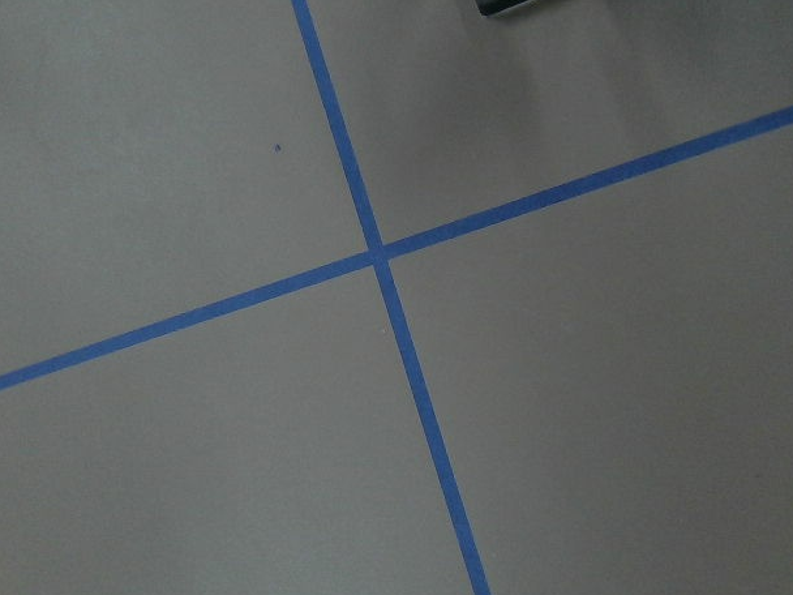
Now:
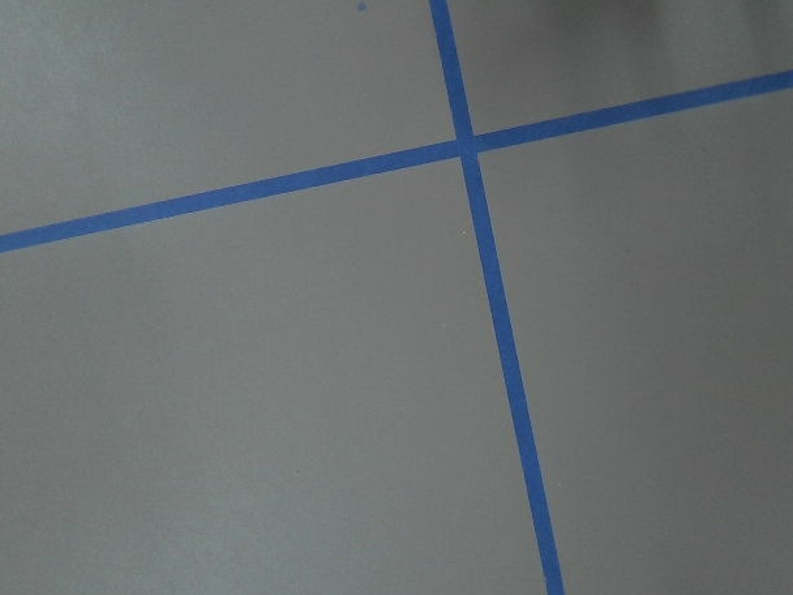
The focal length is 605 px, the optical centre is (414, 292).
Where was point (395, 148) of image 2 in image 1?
[318, 263]
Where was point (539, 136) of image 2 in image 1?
[440, 238]
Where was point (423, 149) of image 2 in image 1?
[341, 262]
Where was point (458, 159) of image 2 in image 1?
[371, 267]
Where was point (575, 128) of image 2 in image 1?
[471, 228]
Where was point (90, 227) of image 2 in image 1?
[82, 357]
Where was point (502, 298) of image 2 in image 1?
[424, 387]
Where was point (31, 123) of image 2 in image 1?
[31, 276]
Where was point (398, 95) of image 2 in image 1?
[315, 218]
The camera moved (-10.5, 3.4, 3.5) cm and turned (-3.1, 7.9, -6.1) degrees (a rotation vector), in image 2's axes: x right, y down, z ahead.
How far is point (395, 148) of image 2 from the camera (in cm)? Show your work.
In image 1: (318, 263)
Lens distortion: small
With the camera's turn undone = (318, 263) rotated by (3.1, -7.9, 6.1) degrees = (235, 214)
Parallax in x = 235 - 395 = -160 px
Pixels from centre = 235 - 414 = -179 px
Depth = (focal length × move right - pixels from centre × move ahead) / parallax = (605 × (-10.5) - (-179) × 3.5) / (-160) = (-6352.5 - (-626.5)) / (-160) = -5726 / (-160) = 35.8 cm
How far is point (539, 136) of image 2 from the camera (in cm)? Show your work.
In image 1: (440, 238)
Lens distortion: small
With the camera's turn undone = (440, 238) rotated by (3.1, -7.9, 6.1) degrees = (364, 203)
Parallax in x = 364 - 539 = -175 px
Pixels from centre = 364 - 414 = -50 px
Depth = (focal length × move right - pixels from centre × move ahead) / parallax = (605 × (-10.5) - (-50) × 3.5) / (-175) = (-6352.5 - (-175)) / (-175) = -6177.5 / (-175) = 35.3 cm
